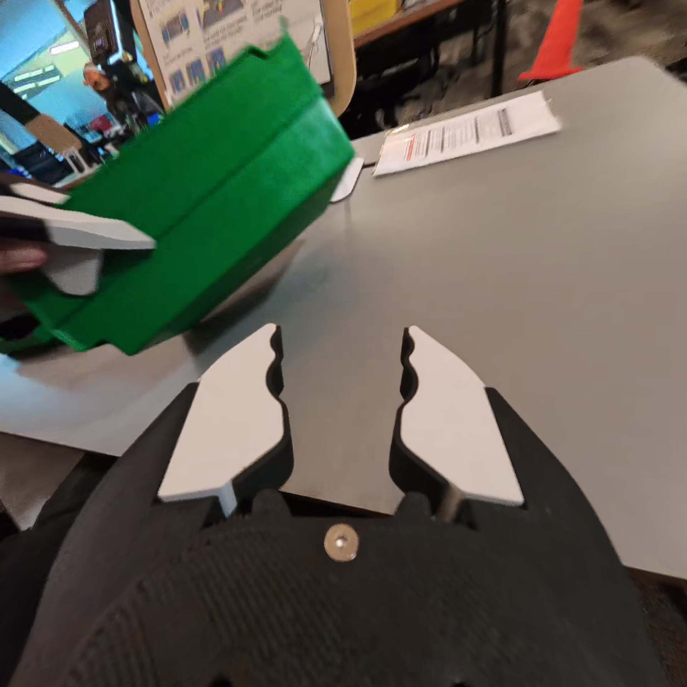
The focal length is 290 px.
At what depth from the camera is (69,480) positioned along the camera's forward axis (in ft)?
1.164

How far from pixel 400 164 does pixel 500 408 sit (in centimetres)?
55.9

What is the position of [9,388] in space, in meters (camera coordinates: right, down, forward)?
(-0.561, 0.075, 0.484)

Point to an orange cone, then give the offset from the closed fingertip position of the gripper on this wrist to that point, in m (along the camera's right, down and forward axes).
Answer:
[554, 40], offset (1.479, -2.117, 1.878)

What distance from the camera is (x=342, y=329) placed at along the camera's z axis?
321 millimetres

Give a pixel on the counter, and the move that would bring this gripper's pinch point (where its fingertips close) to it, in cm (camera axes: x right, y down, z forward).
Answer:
(483,278), offset (14.6, -6.0, 15.4)

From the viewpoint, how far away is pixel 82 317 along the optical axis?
0.223 meters

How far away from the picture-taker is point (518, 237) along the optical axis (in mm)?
320

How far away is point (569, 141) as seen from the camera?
0.399 meters

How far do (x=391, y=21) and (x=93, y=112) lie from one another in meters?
5.442

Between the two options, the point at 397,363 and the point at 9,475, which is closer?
the point at 397,363

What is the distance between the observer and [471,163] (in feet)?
1.477

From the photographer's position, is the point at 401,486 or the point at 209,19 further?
the point at 209,19

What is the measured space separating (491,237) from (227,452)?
363mm

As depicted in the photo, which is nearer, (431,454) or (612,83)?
(431,454)

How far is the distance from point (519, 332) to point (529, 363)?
31mm

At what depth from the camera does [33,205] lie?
0.617 feet

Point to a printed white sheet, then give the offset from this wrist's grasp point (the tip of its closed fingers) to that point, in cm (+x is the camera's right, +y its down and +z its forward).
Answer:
(468, 137), offset (21.9, -35.3, 35.8)

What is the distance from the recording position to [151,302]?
0.234 meters

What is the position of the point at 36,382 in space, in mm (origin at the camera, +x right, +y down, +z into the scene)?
(-497, 63, 467)
